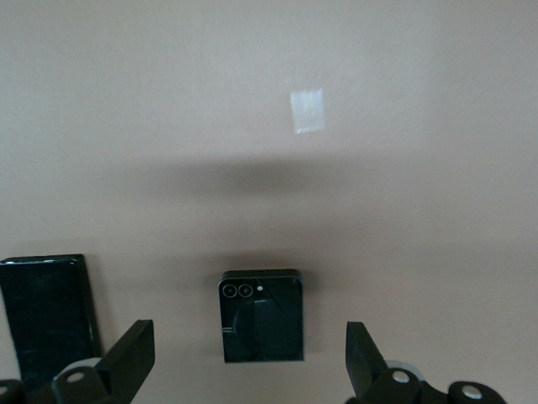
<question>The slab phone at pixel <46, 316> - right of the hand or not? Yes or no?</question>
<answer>no</answer>
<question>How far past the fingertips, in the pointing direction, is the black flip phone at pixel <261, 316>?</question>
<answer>10.5 centimeters</answer>
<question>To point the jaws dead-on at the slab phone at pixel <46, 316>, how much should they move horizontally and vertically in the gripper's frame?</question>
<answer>left 18.7 centimeters, down 4.5 centimeters</answer>
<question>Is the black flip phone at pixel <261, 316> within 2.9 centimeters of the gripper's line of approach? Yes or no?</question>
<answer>no</answer>
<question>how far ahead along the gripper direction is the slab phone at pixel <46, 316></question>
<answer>11.5 centimeters</answer>
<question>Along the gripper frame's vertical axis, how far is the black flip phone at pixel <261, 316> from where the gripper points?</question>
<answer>down 4.0 centimeters</answer>
